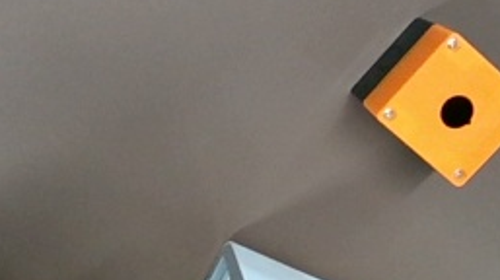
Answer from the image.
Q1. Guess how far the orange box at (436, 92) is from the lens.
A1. About 46.8 cm

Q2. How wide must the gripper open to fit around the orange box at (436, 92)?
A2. About 9.4 cm

